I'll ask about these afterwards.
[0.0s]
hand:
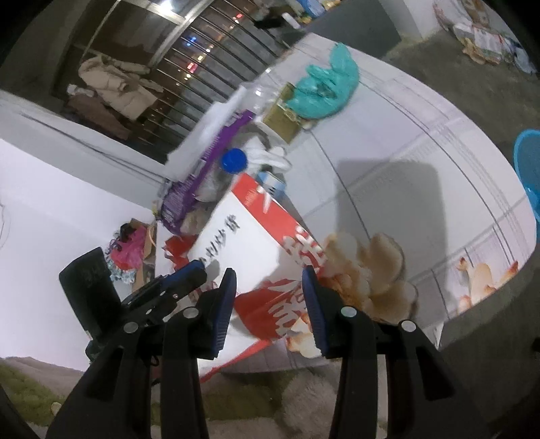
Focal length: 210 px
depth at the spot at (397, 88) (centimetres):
16.6
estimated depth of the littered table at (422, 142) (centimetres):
13.6
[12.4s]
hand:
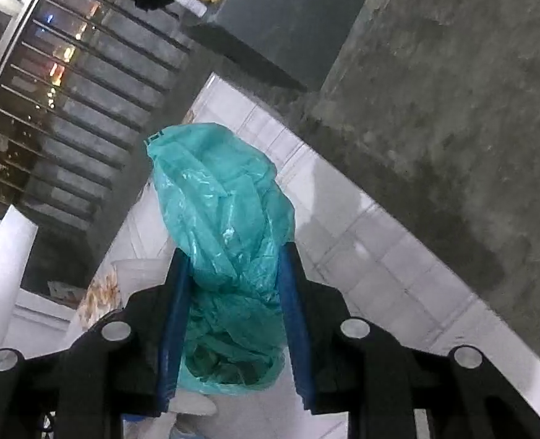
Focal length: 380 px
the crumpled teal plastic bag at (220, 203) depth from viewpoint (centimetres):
11.4
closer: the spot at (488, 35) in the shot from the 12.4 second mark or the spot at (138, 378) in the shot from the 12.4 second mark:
spot at (138, 378) in the shot from the 12.4 second mark
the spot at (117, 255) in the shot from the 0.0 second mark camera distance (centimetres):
119.4
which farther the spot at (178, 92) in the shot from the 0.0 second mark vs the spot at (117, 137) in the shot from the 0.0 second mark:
spot at (178, 92) in the shot from the 0.0 second mark
